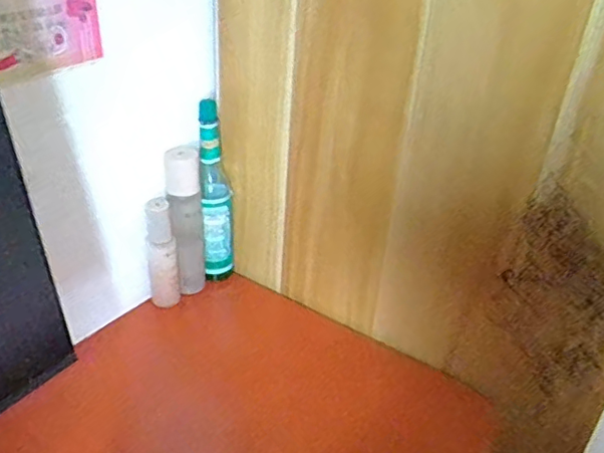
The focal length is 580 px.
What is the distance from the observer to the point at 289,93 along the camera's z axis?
633mm

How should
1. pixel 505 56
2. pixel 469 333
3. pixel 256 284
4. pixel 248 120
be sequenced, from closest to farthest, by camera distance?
1. pixel 505 56
2. pixel 469 333
3. pixel 248 120
4. pixel 256 284

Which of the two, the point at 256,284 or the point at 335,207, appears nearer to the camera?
the point at 335,207

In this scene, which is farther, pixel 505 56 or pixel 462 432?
pixel 462 432

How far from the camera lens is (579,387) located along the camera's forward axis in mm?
568

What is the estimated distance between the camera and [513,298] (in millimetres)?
565

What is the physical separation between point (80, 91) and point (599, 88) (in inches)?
22.22

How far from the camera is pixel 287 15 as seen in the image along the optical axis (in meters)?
0.60

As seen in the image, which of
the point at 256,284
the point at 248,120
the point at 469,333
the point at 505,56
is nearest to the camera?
the point at 505,56

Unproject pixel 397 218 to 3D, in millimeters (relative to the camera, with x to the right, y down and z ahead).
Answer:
(101, -8, 614)

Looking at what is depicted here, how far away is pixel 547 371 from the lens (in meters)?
0.58

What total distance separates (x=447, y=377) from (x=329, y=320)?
0.16m

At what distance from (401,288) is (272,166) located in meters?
0.21

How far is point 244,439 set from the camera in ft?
2.34

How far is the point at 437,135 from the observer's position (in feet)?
1.81

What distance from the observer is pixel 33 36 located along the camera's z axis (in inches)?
19.62

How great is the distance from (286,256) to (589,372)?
0.36 m

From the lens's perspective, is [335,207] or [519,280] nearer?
[519,280]

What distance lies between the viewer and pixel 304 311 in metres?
0.74

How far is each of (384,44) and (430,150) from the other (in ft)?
0.36

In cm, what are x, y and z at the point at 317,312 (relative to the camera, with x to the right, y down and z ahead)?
(1.9, 10.9, 73.0)

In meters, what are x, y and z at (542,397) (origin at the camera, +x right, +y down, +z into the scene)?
(0.246, 0.174, 0.595)

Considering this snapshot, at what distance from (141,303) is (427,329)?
34.3 cm
